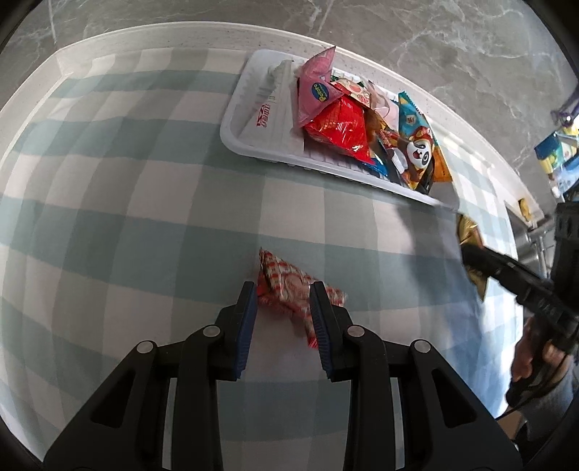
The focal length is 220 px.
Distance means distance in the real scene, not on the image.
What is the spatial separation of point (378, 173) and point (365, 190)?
30mm

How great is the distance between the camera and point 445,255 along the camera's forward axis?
0.211m

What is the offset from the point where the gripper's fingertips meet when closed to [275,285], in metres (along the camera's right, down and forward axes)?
(-0.004, -0.001, 0.007)

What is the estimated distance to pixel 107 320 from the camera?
0.367 ft

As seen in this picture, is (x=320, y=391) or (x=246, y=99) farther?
(x=246, y=99)

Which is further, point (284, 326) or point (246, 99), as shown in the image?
point (246, 99)

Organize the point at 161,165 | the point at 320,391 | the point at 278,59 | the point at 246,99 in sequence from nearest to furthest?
the point at 320,391 < the point at 161,165 < the point at 246,99 < the point at 278,59

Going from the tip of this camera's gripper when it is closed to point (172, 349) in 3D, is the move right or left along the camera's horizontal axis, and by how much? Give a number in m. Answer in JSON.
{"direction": "left", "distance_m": 0.042}

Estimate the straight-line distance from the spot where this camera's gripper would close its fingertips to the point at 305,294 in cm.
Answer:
1.9

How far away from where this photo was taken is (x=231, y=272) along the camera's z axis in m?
0.149

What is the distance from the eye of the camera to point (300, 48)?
225mm

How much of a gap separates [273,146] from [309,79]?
6.6 centimetres

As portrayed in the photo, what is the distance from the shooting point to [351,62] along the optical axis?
9.32 inches

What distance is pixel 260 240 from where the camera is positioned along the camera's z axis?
16.3 cm

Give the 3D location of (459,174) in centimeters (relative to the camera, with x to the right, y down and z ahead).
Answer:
(31.1, -10.1, 29.2)

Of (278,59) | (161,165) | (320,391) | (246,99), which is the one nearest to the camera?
(320,391)

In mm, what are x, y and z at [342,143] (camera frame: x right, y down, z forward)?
(51, -75, 174)

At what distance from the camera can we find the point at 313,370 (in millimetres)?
138

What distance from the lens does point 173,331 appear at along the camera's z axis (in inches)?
4.91

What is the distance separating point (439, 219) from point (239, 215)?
0.238 metres

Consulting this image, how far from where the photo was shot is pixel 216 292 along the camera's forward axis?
0.465 ft

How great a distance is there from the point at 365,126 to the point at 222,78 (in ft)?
0.592

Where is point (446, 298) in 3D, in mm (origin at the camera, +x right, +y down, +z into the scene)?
(182, 74, 191)

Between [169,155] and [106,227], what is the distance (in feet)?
0.267

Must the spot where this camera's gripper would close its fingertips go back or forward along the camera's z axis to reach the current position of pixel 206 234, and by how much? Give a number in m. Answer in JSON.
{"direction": "forward", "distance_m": 0.024}

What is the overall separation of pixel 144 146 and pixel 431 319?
0.324 metres

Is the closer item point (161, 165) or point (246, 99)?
point (161, 165)
